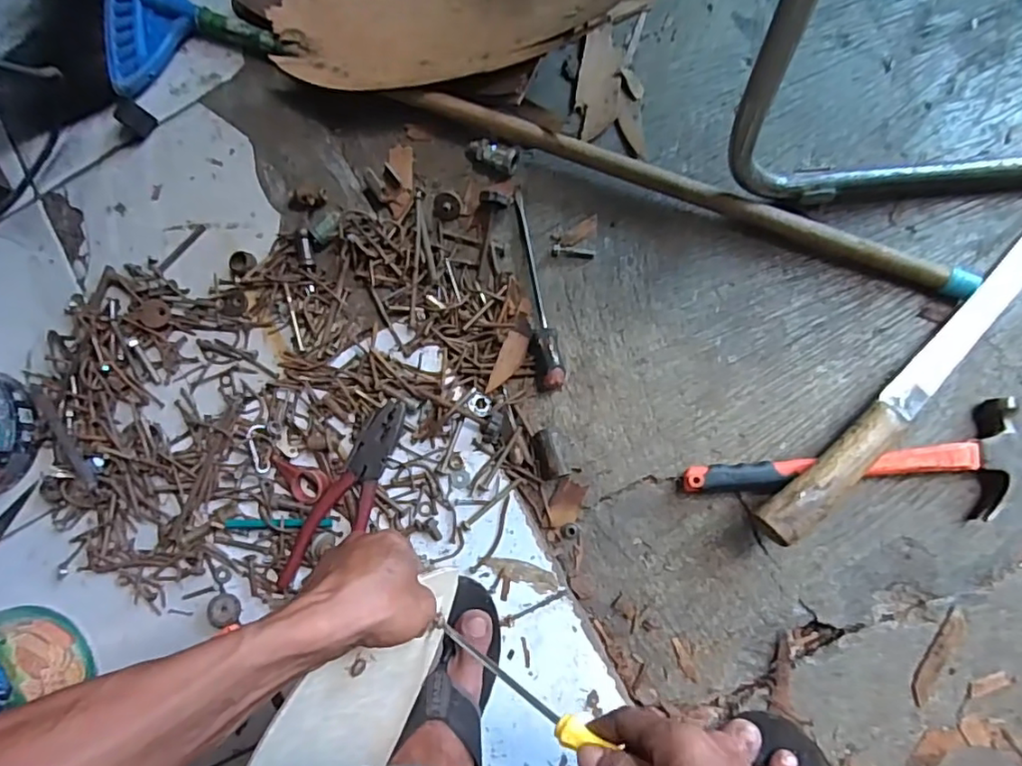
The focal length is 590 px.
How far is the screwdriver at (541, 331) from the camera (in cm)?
55.1
